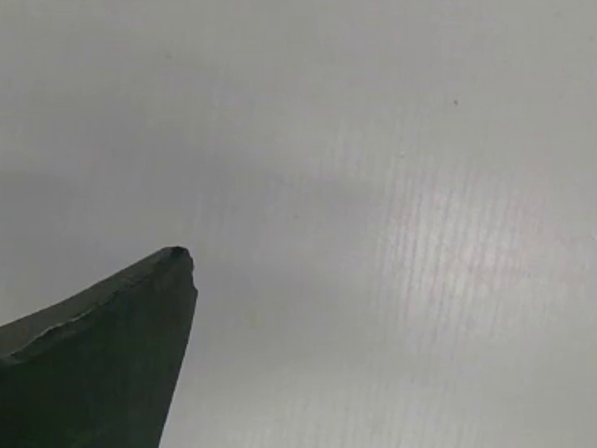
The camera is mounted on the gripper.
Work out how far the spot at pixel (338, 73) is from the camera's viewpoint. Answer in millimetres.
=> About 274 millimetres.
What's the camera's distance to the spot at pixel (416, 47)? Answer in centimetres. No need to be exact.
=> Estimated at 28 centimetres.
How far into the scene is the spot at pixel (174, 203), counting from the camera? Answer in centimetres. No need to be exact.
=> Roughly 27 centimetres.
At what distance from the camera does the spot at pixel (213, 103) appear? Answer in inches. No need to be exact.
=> I'd say 11 inches.
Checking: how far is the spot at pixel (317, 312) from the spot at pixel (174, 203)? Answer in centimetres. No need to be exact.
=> Straight line: 7 centimetres.
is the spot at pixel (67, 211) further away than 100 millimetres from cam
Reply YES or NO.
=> YES
